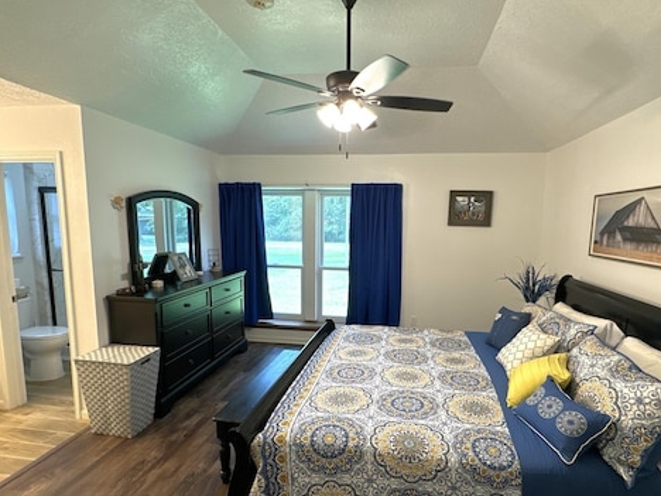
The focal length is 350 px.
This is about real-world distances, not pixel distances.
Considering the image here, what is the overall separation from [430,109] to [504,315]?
182 cm

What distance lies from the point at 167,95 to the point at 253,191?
5.65 feet

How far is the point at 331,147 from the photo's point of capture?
4356 millimetres

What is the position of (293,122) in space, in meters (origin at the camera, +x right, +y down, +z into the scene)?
(-0.38, -1.37, 3.98)

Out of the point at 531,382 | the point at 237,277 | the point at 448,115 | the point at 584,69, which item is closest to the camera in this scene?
the point at 531,382

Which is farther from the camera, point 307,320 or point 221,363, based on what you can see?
point 307,320

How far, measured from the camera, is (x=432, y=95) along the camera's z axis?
10.8ft

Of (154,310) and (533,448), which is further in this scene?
(154,310)

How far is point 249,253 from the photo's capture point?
4.79 metres

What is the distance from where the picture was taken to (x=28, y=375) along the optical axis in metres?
3.75

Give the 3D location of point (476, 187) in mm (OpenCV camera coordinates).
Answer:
(1793, -724, 4122)

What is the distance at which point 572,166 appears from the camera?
3257mm

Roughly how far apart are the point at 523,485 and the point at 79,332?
3.28 metres

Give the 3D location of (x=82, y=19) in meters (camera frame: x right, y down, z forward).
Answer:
(-1.36, -1.26, 2.15)

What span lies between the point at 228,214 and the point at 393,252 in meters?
2.23

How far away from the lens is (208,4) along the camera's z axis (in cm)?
228

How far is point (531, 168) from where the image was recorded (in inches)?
156

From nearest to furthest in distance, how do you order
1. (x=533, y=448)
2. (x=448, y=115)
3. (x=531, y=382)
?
1. (x=533, y=448)
2. (x=531, y=382)
3. (x=448, y=115)

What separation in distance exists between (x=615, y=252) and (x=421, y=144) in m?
2.31

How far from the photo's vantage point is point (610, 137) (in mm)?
2619

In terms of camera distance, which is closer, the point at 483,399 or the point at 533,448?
the point at 533,448

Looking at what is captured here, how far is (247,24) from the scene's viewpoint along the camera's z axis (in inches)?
97.5

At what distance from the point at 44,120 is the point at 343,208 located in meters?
3.00
